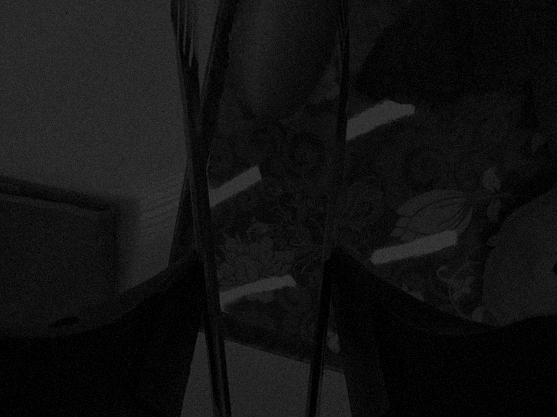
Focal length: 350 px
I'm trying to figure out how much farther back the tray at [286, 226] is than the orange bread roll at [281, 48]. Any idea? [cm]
Around 6.6 cm

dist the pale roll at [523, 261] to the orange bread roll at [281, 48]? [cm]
Around 16.7 cm

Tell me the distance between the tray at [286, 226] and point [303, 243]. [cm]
Around 1.5 cm

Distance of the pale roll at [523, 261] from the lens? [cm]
Around 18.5 cm

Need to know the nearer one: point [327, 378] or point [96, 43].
Point [96, 43]

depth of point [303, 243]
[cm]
Around 21.9 cm

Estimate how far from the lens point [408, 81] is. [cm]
Around 16.9 cm

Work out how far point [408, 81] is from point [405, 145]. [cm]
Around 4.2 cm

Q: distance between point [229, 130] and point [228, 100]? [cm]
Around 1.7 cm

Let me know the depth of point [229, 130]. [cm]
Around 20.7 cm

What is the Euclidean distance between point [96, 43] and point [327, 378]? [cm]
Around 26.5 cm

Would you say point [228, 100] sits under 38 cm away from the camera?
Yes

